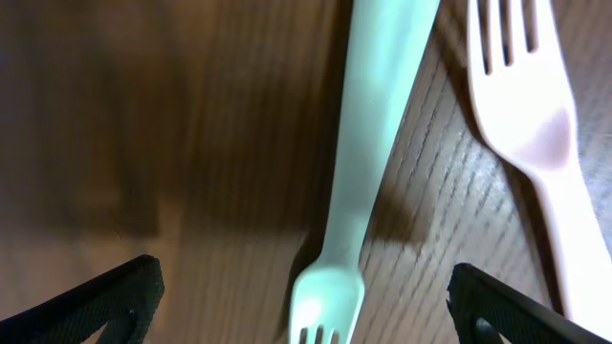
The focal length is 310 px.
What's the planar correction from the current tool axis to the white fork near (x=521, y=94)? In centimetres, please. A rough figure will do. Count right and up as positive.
6, 5
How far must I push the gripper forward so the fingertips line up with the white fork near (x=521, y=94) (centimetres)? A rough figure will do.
2
